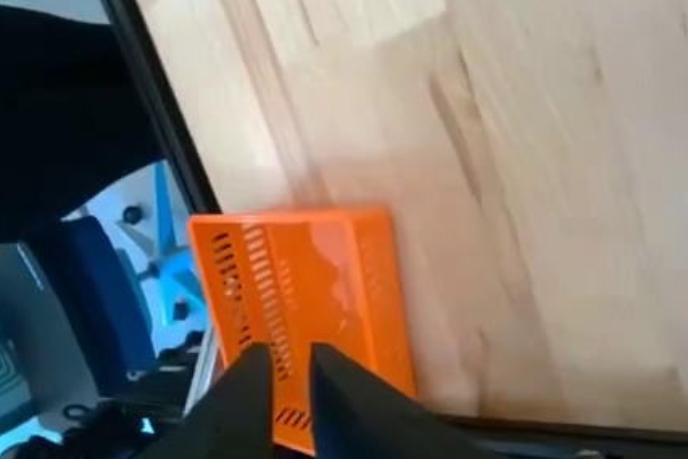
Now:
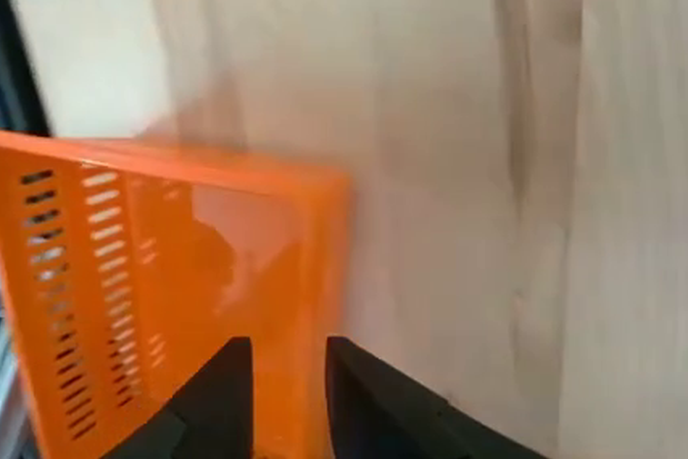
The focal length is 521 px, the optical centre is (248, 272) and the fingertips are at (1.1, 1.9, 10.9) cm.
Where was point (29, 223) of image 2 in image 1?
[219, 266]
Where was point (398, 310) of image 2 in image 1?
[435, 284]
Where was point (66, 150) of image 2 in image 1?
[234, 218]
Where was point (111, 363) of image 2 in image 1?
[272, 350]
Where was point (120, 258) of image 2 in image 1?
[269, 280]
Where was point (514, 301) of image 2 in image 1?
[498, 262]
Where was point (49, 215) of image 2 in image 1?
[228, 258]
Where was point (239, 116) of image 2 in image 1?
[325, 188]
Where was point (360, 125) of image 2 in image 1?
[387, 179]
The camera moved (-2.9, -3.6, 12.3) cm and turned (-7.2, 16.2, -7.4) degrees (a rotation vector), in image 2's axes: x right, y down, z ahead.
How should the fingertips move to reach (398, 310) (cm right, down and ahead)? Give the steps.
In image 1: (435, 284)
Lens distortion: small
With the camera's turn undone = (435, 284) rotated by (7.2, -16.2, 7.4) degrees = (282, 233)
Parallax in x = 282 - 398 = -116 px
Pixels from centre = 282 - 248 = 34 px
Depth = (focal length × move right - pixels from centre × move ahead) / parallax = (521 × (-2.9) - 34 × 12.3) / (-116) = (-1510.9 - 418.2) / (-116) = -1929.1 / (-116) = 16.6 cm
Right of the camera = (x - centre x) × depth / focal length = (398 - 248) × 16.6 / 521 = 4.8 cm
Down from the camera = (y - centre y) × depth / focal length = (310 - 272) × 16.6 / 521 = 1.2 cm
From the fingertips = (right, down, depth) - fingertips = (4.8, 1.2, 16.6) - (1.1, 1.9, 10.9) = (3.7, -0.7, 5.7) cm
Is that point where the fingertips would close? no
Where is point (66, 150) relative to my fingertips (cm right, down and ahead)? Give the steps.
In image 1: (234, 218)
Lens distortion: small
With the camera's turn undone = (234, 218) rotated by (7.2, -16.2, 7.4) degrees = (92, 135)
Parallax in x = 92 - 66 = 26 px
Pixels from centre = 92 - 248 = -156 px
Depth = (focal length × move right - pixels from centre × move ahead) / parallax = (521 × (-2.9) - (-156) × 12.3) / 26 = (-1510.9 - (-1918.8)) / 26 = 407.9 / 26 = 15.7 cm
Right of the camera = (x - centre x) × depth / focal length = (66 - 248) × 15.7 / 521 = -5.5 cm
Down from the camera = (y - centre y) × depth / focal length = (150 - 272) × 15.7 / 521 = -3.7 cm
From the fingertips = (right, down, depth) - fingertips = (-5.5, -3.7, 15.7) - (1.1, 1.9, 10.9) = (-6.6, -5.6, 4.8) cm
Is that point where the fingertips would close? no
